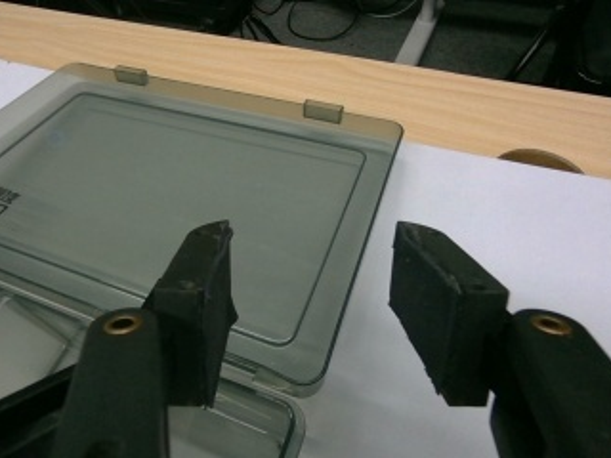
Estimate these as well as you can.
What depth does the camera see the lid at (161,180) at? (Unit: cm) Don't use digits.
twenty-one centimetres

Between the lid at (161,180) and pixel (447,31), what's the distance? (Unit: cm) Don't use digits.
one hundred forty-five centimetres

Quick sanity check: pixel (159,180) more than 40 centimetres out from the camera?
no

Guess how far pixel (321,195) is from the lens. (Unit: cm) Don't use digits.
twenty centimetres

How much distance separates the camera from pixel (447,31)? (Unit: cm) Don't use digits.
one hundred forty centimetres

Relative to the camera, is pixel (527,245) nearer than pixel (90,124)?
yes

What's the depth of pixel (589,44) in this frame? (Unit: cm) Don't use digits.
sixty-four centimetres

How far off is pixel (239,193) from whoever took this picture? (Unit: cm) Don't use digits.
twenty centimetres

